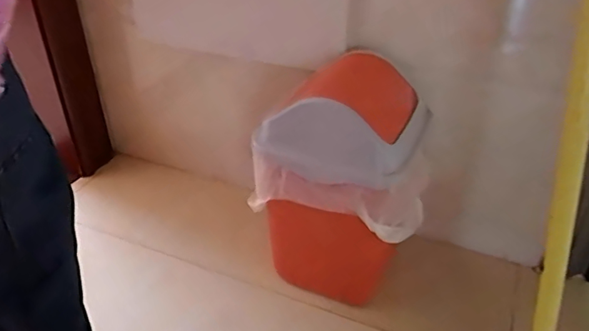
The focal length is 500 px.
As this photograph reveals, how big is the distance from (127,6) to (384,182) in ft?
1.800

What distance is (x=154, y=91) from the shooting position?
0.992m

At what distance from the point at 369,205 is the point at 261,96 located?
1.066 feet

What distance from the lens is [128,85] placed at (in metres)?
1.016

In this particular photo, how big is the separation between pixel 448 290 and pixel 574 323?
17.2 cm

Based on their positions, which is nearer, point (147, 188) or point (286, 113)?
point (286, 113)

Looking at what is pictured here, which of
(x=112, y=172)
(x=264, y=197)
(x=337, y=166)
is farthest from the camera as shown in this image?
(x=112, y=172)

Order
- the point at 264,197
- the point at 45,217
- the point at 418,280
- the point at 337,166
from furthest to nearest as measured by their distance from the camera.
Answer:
1. the point at 418,280
2. the point at 264,197
3. the point at 337,166
4. the point at 45,217

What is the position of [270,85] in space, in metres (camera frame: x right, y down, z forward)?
(-0.039, -0.129, 0.816)

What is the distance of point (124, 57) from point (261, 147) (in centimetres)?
51.3

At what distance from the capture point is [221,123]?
92.4 centimetres

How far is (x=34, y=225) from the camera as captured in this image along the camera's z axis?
1.276ft

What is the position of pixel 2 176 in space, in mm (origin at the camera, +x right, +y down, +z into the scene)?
(-212, 8, 364)

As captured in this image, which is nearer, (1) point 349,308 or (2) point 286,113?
(2) point 286,113

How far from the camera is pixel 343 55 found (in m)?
0.732

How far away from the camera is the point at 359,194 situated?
59.2cm

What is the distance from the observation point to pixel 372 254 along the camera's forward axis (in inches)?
30.29

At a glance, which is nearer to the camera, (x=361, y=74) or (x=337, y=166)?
(x=337, y=166)

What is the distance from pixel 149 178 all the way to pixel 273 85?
1.143ft

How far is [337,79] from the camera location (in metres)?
0.753

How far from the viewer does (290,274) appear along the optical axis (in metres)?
0.763

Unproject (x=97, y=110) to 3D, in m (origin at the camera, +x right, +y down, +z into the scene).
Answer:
(-0.395, -0.111, 1.008)

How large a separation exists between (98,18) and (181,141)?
0.293 meters
